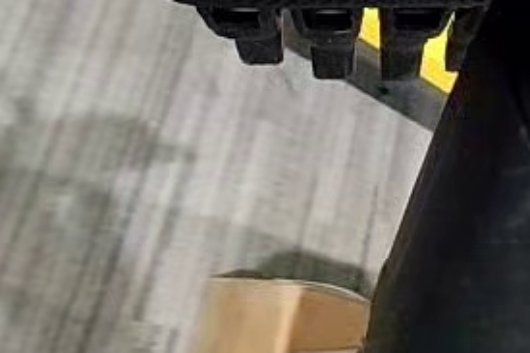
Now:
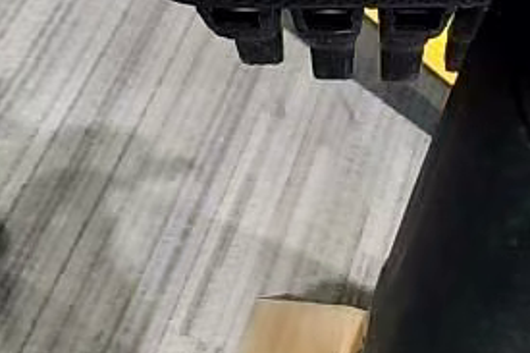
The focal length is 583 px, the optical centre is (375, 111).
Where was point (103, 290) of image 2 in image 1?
[47, 285]
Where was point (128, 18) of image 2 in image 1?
[38, 7]
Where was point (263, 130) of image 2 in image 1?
[197, 109]
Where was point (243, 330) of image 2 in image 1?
[198, 307]
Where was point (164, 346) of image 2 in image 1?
[117, 332]
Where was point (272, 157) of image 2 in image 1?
[212, 134]
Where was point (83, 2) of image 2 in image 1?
out of view
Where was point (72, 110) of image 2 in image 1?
out of view
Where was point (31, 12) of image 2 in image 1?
out of view
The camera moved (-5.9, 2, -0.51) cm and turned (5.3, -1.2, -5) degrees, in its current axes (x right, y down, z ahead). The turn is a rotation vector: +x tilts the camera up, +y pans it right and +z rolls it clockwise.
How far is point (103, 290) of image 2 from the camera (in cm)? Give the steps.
Match in image 1: (47, 285)
Lens distortion: small
Corrected for the turn = (47, 285) rotated by (-5.3, 1.2, 5) degrees = (37, 313)
Disparity in x = 37 - 103 = -66 px
Pixels from centre = 37 - 375 = -338 px
Depth = (focal length * move right - pixels from centre * move ahead) / disparity = (583 * (-5.9) - (-338) * (-0.51)) / (-66) = (-3439.7 - 172.38) / (-66) = -3612.08 / (-66) = 54.7 cm
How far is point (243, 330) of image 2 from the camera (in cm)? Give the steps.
Match in image 1: (198, 307)
Lens distortion: small
Corrected for the turn = (198, 307) rotated by (-5.3, 1.2, 5) degrees = (186, 351)
Disparity in x = 186 - 243 = -57 px
Pixels from centre = 186 - 375 = -189 px
Depth = (focal length * move right - pixels from centre * move ahead) / disparity = (583 * (-5.9) - (-189) * (-0.51)) / (-57) = (-3439.7 - 96.39) / (-57) = -3536.09 / (-57) = 62.0 cm
